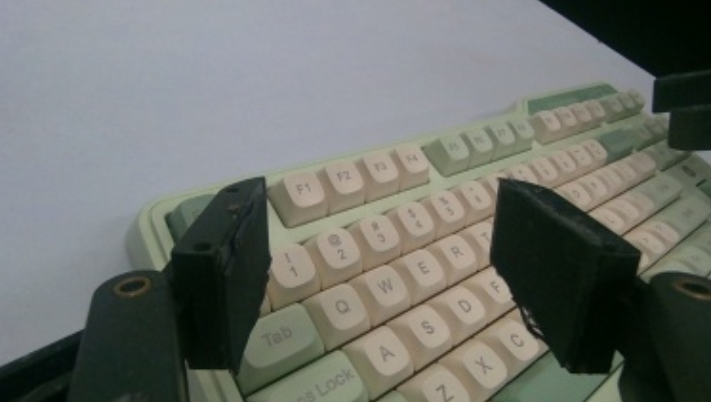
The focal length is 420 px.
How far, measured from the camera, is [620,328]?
71mm

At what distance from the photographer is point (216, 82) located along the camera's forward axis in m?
0.246

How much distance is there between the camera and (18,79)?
0.661 feet

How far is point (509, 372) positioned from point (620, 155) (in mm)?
190

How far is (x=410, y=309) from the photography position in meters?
0.146

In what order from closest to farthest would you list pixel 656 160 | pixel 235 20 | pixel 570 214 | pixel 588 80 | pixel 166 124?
pixel 570 214
pixel 166 124
pixel 656 160
pixel 235 20
pixel 588 80

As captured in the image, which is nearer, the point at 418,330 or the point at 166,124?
the point at 418,330

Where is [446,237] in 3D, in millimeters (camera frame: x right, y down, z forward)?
(37, 15, 169)

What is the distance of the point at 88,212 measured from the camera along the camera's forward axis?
0.539ft

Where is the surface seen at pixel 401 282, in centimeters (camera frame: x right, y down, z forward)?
(1.6, 2.9, 14.7)

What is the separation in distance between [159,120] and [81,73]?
2.17 inches

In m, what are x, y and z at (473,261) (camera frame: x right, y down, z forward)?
(0.046, 0.024, 0.165)

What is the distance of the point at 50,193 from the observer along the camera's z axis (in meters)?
0.165

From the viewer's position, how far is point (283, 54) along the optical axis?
29.0cm

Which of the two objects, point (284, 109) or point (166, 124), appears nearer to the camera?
point (166, 124)

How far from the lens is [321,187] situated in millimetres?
158

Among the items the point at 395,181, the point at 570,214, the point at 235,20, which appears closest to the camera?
the point at 570,214

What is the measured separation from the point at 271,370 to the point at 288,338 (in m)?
0.010

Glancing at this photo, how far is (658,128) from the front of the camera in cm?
29.7

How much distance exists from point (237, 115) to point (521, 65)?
0.954 feet

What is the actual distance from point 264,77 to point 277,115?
0.039m

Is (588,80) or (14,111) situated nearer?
(14,111)

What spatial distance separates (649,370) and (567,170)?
0.602 feet
